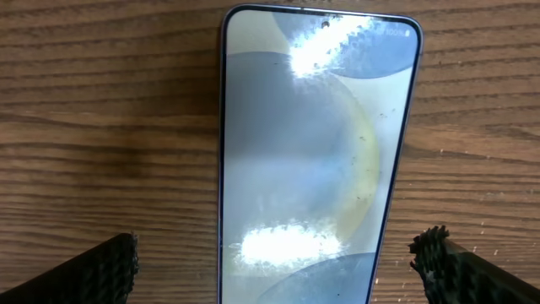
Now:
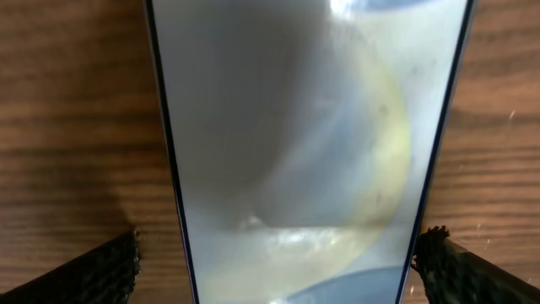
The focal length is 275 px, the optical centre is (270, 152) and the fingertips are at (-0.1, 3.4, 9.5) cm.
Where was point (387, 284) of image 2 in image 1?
[359, 272]
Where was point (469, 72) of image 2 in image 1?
[413, 121]
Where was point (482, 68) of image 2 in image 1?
[420, 119]
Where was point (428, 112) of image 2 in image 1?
[390, 142]
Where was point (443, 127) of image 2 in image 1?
[397, 155]
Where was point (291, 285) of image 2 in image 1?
[292, 265]
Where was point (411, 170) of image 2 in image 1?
[379, 180]
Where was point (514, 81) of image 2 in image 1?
[441, 129]
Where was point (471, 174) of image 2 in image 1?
[417, 190]
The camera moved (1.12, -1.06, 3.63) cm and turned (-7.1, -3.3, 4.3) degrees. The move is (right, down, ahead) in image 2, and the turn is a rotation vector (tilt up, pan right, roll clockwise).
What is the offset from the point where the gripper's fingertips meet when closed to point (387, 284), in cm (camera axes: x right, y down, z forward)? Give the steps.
Same point in image 1: (359, 272)
Lens distortion: small
Corrected for the turn = (359, 272) rotated by (7.1, 3.3, -4.3) degrees = (380, 228)
Disparity in y = 228 - 284 = -56 px
Pixels from centre = 228 - 152 = 76 px
Depth = (focal length · move down - pixels from centre · move ahead) / disparity = (275 · (-1.06) - 76 · 3.63) / (-56) = (-291.5 - 275.88) / (-56) = -567.38 / (-56) = 10.1 cm
Right of the camera = (x - centre x) · depth / focal length = (387 - 270) · 10.1 / 275 = 4.3 cm
Down from the camera = (y - centre y) · depth / focal length = (284 - 152) · 10.1 / 275 = 4.8 cm
From the fingertips = (right, down, depth) - fingertips = (4.3, 4.8, 10.1) - (-0.1, 3.4, 9.5) = (4.4, 1.4, 0.6) cm
Between the fingers? maybe
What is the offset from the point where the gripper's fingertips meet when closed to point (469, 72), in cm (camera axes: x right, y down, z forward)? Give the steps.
Same point in image 1: (413, 121)
Lens distortion: small
Corrected for the turn = (413, 121) rotated by (7.1, 3.3, -4.3) degrees = (433, 72)
Disparity in x = 433 - 469 = -36 px
Pixels from centre = 433 - 270 = 163 px
Depth = (focal length · move right - pixels from centre · move ahead) / disparity = (275 · 1.12 - 163 · 3.63) / (-36) = (308 - 591.69) / (-36) = -283.69 / (-36) = 7.9 cm
Right of the camera = (x - centre x) · depth / focal length = (469 - 270) · 7.9 / 275 = 5.7 cm
Down from the camera = (y - centre y) · depth / focal length = (72 - 152) · 7.9 / 275 = -2.3 cm
From the fingertips = (right, down, depth) - fingertips = (5.7, -2.3, 7.9) - (-0.1, 3.4, 9.5) = (5.8, -5.7, -1.6) cm
Between the fingers? no
